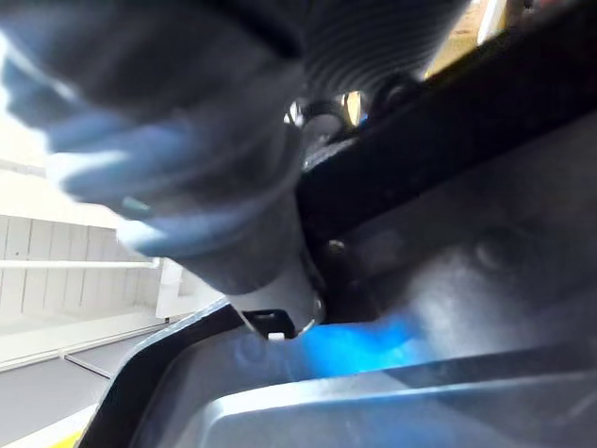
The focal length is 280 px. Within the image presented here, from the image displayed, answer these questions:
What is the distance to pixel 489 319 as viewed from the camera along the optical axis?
92mm

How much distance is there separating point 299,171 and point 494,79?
0.05 metres

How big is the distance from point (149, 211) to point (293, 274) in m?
0.05

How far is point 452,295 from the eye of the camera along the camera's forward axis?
0.318 ft

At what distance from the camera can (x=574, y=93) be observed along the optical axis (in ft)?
0.25

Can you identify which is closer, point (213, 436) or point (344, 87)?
point (344, 87)

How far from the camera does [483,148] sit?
0.08 metres

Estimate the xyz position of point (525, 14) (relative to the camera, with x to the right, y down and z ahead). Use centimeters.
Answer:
(5.1, -4.7, 6.6)

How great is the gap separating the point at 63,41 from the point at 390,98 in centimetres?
7.2

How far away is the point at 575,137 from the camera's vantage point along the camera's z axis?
0.08 metres

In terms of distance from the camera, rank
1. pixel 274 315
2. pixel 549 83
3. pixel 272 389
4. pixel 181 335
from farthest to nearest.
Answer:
pixel 181 335 → pixel 272 389 → pixel 274 315 → pixel 549 83

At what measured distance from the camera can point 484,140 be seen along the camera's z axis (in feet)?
0.25

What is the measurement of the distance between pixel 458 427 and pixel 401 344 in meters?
0.03

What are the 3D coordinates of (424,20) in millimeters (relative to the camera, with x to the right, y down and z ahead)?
(29, -47, 67)

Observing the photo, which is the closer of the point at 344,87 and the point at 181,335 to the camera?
the point at 344,87

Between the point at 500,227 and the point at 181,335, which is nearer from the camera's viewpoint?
the point at 500,227

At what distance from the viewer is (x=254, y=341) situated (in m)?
0.15

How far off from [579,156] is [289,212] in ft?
0.27

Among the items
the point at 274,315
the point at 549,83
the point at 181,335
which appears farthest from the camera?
the point at 181,335

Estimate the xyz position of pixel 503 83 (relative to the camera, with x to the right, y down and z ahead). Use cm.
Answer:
(5.1, -3.5, 7.4)

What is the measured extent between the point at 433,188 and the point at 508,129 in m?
0.02

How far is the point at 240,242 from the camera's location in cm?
7.1

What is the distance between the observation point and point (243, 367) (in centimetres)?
14.8
